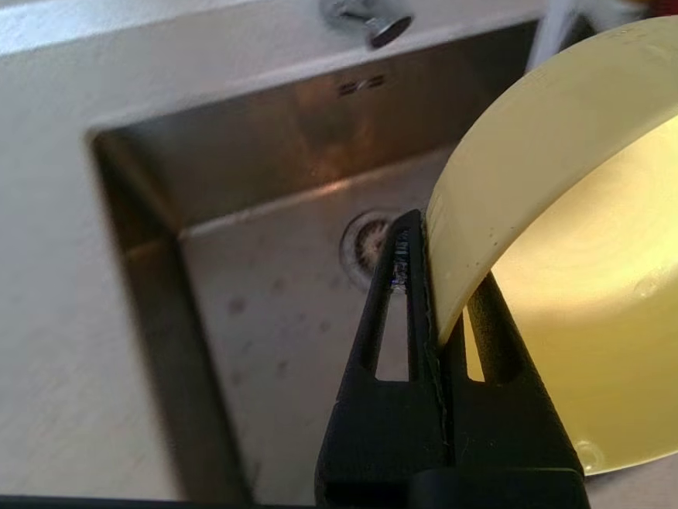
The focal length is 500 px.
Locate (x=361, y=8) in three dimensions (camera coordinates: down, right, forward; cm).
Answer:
(-23.0, 2.2, 46.6)

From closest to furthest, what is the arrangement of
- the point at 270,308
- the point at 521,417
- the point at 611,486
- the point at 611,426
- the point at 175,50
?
the point at 521,417, the point at 611,426, the point at 611,486, the point at 175,50, the point at 270,308

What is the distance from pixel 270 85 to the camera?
0.47 m

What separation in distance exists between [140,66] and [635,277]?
0.45 m

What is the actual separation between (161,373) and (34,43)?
30.8 cm

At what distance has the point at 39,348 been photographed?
376 mm

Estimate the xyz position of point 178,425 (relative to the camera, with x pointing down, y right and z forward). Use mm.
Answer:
(127, -118, 381)

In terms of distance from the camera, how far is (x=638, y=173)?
0.488ft

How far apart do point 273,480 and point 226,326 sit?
178mm

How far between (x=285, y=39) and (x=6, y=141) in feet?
0.84

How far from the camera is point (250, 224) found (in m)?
0.64

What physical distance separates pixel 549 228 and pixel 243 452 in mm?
465

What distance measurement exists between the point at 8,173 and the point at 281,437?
1.178ft

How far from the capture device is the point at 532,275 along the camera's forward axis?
16.6 cm

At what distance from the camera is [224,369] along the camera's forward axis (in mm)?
577

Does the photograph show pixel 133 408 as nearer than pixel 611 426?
No

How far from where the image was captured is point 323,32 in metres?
0.48

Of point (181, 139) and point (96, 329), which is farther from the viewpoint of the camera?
point (181, 139)

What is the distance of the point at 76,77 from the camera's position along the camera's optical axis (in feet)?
1.54

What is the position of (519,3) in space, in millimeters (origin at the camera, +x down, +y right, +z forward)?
(-271, 197, 524)

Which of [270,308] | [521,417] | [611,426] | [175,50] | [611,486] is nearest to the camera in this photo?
[521,417]

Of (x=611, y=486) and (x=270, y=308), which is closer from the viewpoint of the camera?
(x=611, y=486)

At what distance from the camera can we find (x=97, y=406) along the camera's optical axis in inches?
14.23
